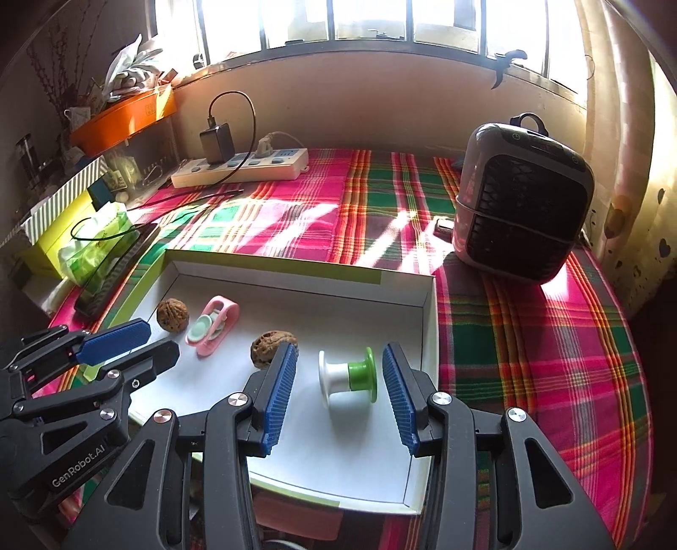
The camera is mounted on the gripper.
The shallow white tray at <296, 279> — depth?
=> 20.1 cm.
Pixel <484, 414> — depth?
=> 7.0 cm.
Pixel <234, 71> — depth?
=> 36.8 cm.
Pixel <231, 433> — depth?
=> 6.2 cm.
